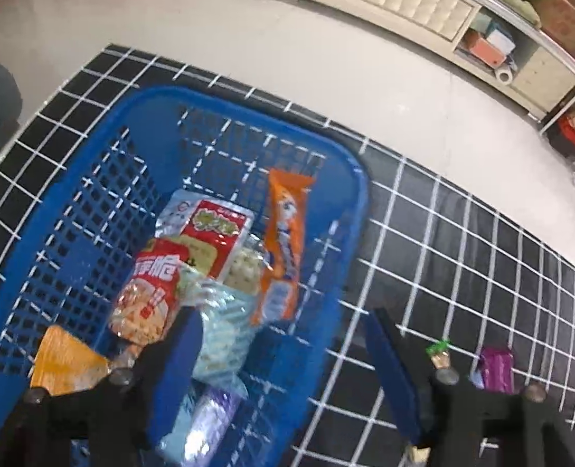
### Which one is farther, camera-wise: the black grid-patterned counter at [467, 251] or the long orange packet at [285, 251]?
The black grid-patterned counter is further away.

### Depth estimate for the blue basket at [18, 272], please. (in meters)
Maybe 0.134 m.

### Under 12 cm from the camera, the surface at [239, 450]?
no

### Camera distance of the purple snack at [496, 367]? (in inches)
10.8 in.

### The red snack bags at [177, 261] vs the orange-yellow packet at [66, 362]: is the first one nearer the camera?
no

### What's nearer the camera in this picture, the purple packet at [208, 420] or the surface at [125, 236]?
the purple packet at [208, 420]

